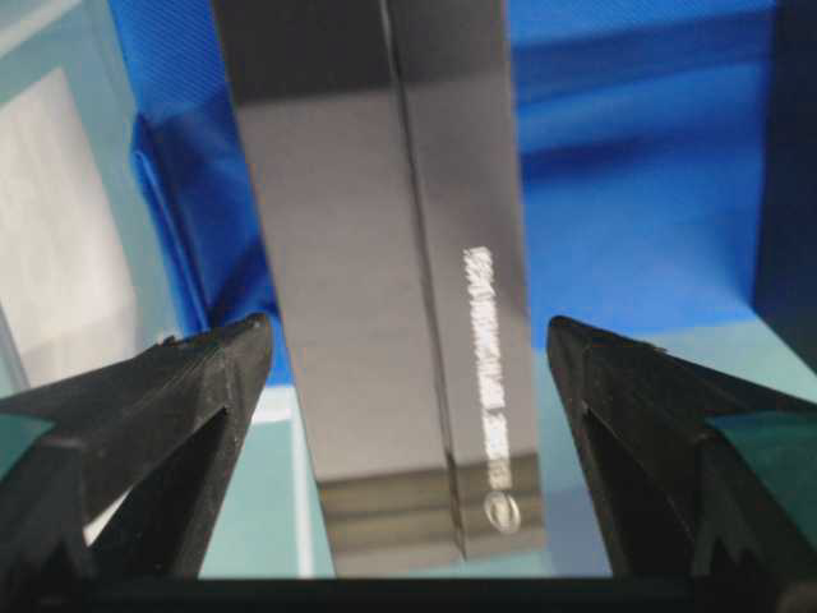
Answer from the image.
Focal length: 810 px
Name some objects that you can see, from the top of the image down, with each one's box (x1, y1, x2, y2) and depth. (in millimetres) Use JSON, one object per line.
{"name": "black rectangular box", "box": [213, 0, 544, 575], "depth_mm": 152}
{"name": "blue fabric bag", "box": [110, 0, 775, 383], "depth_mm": 249}

